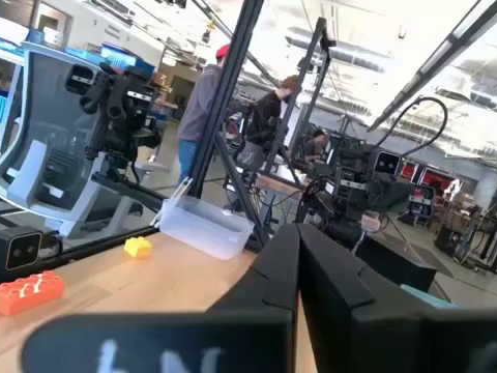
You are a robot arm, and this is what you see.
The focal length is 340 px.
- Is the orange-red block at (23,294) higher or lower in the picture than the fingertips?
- Lower
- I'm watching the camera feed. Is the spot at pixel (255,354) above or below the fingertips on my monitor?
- Below
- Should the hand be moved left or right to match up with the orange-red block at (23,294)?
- Left
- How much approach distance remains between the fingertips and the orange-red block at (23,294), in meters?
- ~0.205 meters
